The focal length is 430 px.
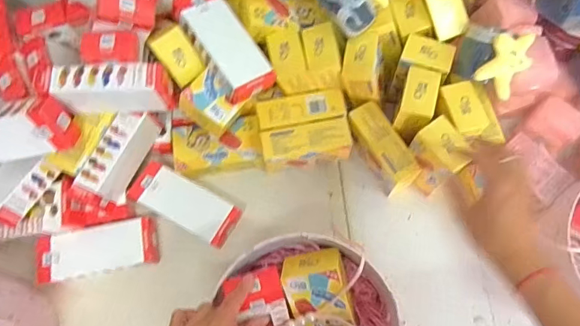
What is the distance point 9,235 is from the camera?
0.632 m

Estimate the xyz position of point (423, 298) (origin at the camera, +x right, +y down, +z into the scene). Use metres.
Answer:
(0.200, 0.202, 0.624)

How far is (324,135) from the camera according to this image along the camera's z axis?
0.634m

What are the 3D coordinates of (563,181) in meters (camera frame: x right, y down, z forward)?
(0.388, 0.027, 0.582)

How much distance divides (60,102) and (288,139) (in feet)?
0.986

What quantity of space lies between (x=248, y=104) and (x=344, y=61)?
0.533 feet

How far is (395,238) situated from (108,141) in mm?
440

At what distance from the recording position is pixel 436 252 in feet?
2.114

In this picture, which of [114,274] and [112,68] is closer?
[112,68]

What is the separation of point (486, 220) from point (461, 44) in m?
0.286

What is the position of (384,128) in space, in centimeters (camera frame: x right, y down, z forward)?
(14.2, -5.1, 63.2)

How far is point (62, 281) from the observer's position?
63.0cm

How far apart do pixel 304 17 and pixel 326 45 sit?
0.211ft

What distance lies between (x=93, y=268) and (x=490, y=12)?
689 mm

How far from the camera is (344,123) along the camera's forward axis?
636 millimetres

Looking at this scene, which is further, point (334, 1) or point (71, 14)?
point (71, 14)

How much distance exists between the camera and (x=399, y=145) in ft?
2.044

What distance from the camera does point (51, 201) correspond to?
2.098ft

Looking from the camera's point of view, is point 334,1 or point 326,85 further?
point 326,85

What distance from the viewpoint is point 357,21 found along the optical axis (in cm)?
57.4

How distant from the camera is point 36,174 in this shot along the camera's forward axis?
614 millimetres
